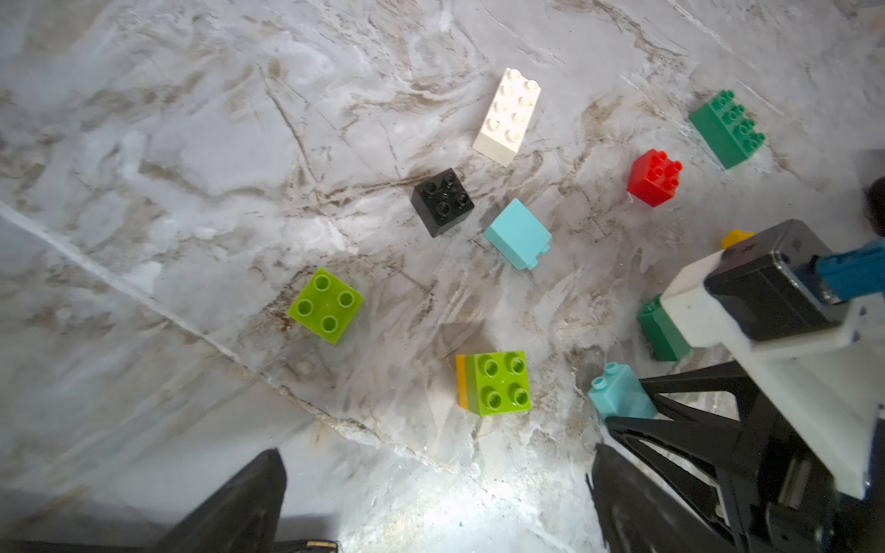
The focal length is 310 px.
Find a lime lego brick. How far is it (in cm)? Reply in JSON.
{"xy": [493, 375], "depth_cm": 17.1}
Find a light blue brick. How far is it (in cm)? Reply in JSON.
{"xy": [517, 233], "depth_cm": 22.3}
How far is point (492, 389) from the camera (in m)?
0.173
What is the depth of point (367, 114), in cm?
23.0
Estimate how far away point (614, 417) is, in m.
0.207
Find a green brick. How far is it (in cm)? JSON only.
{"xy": [327, 304], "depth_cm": 17.9}
